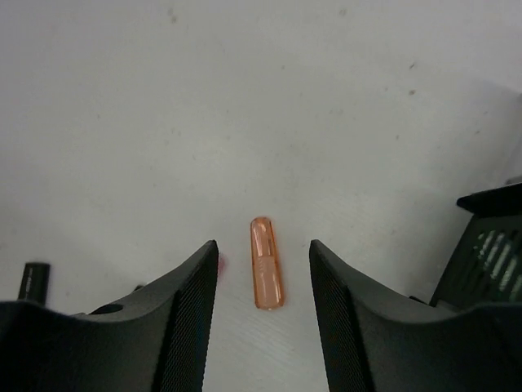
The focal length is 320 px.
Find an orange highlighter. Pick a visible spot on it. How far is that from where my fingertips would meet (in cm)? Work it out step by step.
Where the fingertips would meet: pixel (264, 239), depth ≈ 14.9 cm
Orange highlighter: pixel (269, 293), depth ≈ 28.6 cm
Ahead = object depth - fingertip depth = 28.6 - 14.9 = 13.7 cm
Right of the fingertips ≈ 0.3 cm
Down from the fingertips ≈ 6.4 cm
Total distance = sqrt(ahead^2 + right^2 + down^2) = sqrt(13.7^2 + 0.3^2 + 6.4^2) = 15.1 cm
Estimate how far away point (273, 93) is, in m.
0.312
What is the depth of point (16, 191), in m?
0.335
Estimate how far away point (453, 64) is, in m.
0.295
